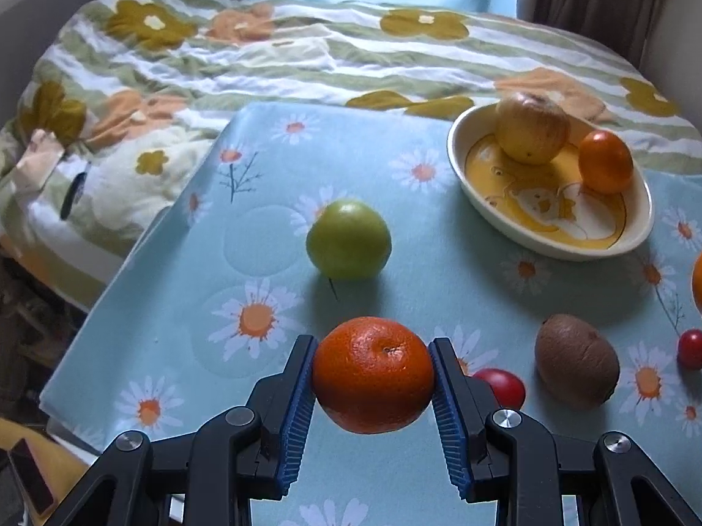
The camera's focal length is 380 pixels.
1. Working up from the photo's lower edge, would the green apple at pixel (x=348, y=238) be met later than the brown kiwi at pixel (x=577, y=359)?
yes
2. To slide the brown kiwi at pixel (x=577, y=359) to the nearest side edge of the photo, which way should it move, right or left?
right
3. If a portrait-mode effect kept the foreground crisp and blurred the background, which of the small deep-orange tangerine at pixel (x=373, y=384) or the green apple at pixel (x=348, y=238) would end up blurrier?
the green apple
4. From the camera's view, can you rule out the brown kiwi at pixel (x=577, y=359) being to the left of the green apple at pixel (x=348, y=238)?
yes
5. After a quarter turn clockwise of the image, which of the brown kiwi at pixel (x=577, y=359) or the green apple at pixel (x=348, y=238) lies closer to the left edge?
the brown kiwi
